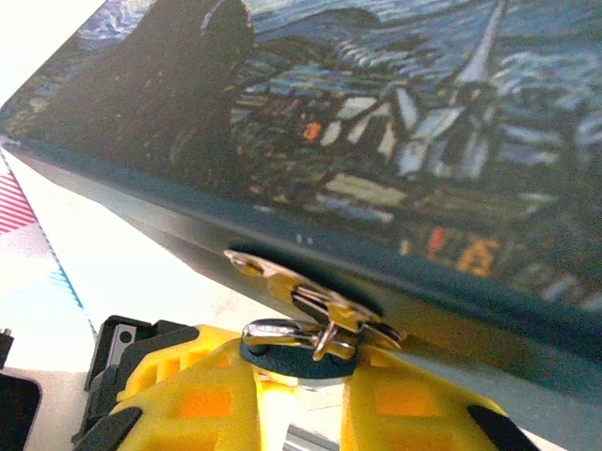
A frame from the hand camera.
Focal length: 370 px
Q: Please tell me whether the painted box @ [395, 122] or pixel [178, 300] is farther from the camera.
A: Pixel [178, 300]
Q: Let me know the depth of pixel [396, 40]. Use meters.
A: 0.065 m
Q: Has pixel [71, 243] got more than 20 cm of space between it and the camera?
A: Yes
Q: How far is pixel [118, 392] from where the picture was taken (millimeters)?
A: 140 mm
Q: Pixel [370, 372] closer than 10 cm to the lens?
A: Yes
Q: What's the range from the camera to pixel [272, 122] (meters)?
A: 0.065 m
